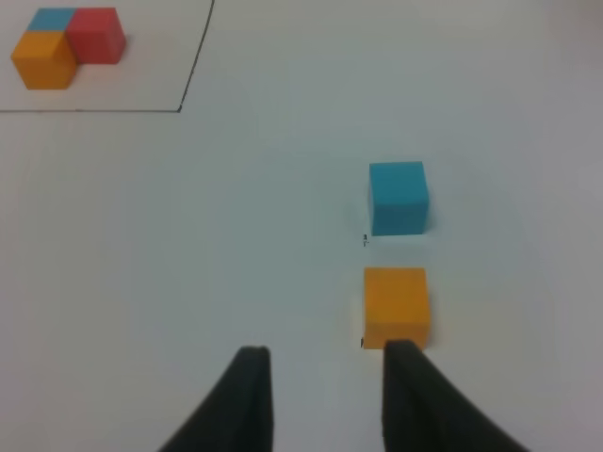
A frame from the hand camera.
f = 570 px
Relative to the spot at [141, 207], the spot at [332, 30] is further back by 5.8 inches.
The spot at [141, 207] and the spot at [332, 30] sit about 11.5 inches from each other.
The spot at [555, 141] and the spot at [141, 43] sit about 16.7 inches from each other.
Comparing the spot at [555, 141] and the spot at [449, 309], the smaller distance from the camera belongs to the spot at [449, 309].
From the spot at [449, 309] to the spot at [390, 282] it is 2.4 inches.
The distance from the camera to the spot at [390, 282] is 14.6 inches.
